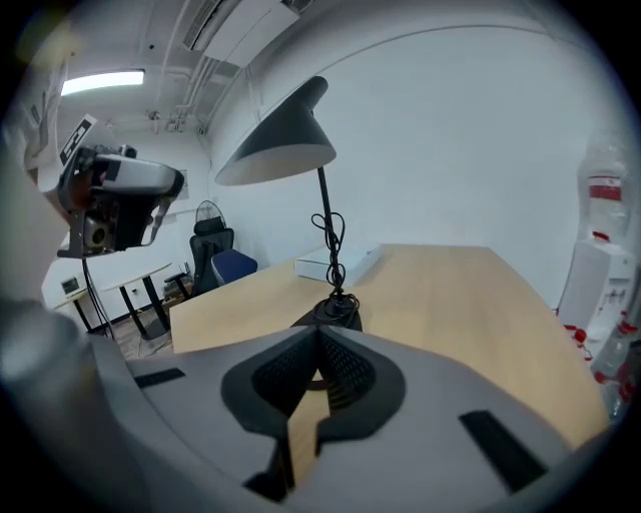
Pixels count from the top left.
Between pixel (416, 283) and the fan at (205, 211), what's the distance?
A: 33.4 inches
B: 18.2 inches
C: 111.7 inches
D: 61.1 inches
C: 111.7 inches
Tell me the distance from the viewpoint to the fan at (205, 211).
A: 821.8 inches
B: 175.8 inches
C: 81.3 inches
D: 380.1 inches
C: 81.3 inches
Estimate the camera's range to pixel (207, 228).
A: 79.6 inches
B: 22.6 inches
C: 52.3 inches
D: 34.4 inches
C: 52.3 inches
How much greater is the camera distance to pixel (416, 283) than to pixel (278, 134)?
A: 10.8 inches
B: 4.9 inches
A: 10.8 inches
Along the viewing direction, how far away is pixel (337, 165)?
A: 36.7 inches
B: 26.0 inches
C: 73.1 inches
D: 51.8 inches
A: 36.7 inches
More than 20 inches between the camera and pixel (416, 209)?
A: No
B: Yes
B: Yes
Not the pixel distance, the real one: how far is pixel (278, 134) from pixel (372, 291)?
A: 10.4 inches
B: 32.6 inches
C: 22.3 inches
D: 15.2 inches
D: 15.2 inches
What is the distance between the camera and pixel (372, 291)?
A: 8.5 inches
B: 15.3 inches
B: 15.3 inches
